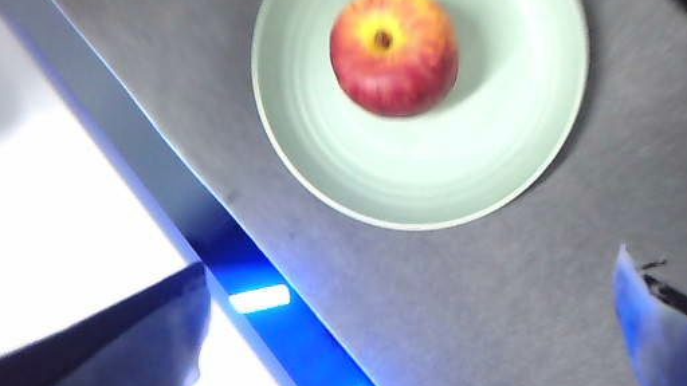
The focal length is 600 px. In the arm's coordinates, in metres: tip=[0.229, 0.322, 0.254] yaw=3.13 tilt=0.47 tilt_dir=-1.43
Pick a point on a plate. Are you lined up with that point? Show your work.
Plate: pixel (435, 170)
Spot straight below the gripper: (442, 239)
Error right in the picture ~ -0.004 m
Error up in the picture ~ 0.043 m
Picture right, in the arm's axes = (cos(yaw), sin(yaw)) = (cos(3.13), sin(3.13)) = (-1.000, 0.012)
Picture up, in the arm's axes = (-sin(yaw), cos(yaw)) = (-0.012, -1.000)
Move = error right * picture right + error up * picture up = -0.004 * (-1.000, 0.012) + 0.043 * (-0.012, -1.000) = (0.003, -0.043) m
Goal = tip + move = (0.229, 0.322) + (0.003, -0.043) = (0.232, 0.279) m
Length of the move = sqrt(0.003**2 + (-0.043)**2) = 0.043 m
Lined up (within 0.02 m)? 0.043 >= 0.02, so no
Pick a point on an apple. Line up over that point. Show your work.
Apple: pixel (393, 43)
Spot straight below the gripper: (442, 239)
Error right in the picture ~ -0.025 m
Error up in the picture ~ 0.104 m
Picture right, in the arm's axes = (cos(yaw), sin(yaw)) = (cos(3.13), sin(3.13)) = (-1.000, 0.012)
Picture up, in the arm's axes = (-sin(yaw), cos(yaw)) = (-0.012, -1.000)
Move = error right * picture right + error up * picture up = -0.025 * (-1.000, 0.012) + 0.104 * (-0.012, -1.000) = (0.024, -0.104) m
Goal = tip + move = (0.229, 0.322) + (0.024, -0.104) = (0.253, 0.218) m
Length of the move = sqrt(0.024**2 + (-0.104)**2) = 0.107 m
Lined up before the move (within 0.02 m)? 0.107 >= 0.02, so no
